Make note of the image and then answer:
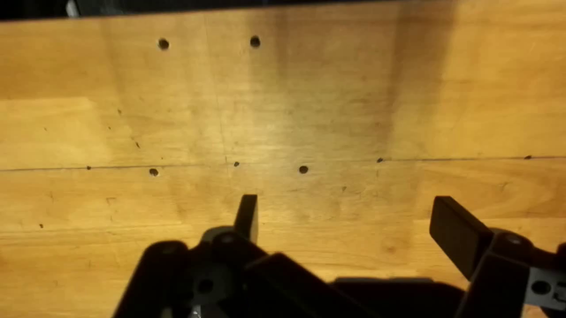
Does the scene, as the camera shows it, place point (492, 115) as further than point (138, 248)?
No

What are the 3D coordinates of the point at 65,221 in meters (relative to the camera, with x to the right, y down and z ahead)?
(-0.256, 0.072, 0.379)

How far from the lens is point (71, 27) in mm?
271

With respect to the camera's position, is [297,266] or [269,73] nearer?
[297,266]

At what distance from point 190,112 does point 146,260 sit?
22.3 cm

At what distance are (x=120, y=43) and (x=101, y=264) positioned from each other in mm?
285

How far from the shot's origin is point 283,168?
0.333 meters

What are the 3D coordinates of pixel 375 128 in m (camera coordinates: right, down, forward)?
(0.086, -0.031, 0.307)

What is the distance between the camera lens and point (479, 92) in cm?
28.6

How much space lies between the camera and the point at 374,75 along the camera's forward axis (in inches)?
11.12

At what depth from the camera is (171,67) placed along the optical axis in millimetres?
285

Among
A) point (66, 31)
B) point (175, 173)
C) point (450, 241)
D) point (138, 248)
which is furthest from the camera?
point (138, 248)

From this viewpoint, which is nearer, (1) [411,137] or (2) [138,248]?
(1) [411,137]

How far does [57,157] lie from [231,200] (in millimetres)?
183

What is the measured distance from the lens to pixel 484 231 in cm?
12.5

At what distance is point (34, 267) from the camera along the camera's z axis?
0.418m

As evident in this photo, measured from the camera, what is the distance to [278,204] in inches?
14.07

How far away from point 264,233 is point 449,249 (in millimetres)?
258

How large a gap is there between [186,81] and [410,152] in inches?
8.74

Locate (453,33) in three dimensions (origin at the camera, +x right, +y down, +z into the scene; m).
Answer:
(0.137, -0.103, 0.263)

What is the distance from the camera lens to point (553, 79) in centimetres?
27.9

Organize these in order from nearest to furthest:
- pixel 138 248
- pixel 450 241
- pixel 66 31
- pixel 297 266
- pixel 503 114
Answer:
pixel 297 266
pixel 450 241
pixel 66 31
pixel 503 114
pixel 138 248

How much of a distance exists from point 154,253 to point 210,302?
28mm
